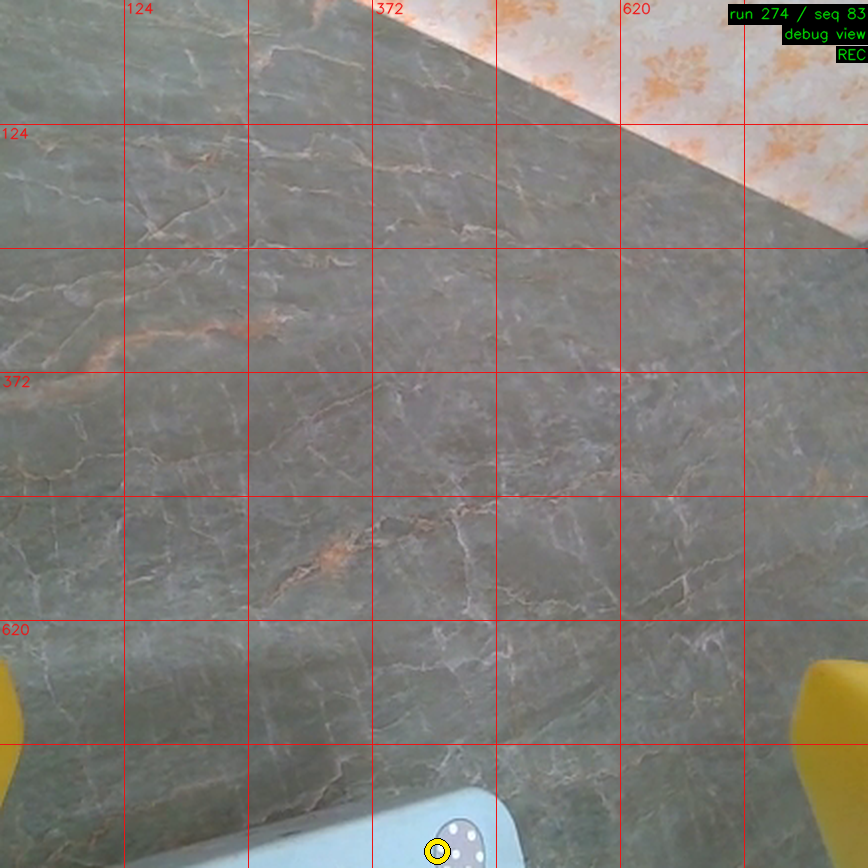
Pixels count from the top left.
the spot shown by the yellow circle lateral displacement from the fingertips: Right 8 millimetres.
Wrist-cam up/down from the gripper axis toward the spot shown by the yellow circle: Down.
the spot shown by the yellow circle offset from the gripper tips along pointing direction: 56 millimetres.
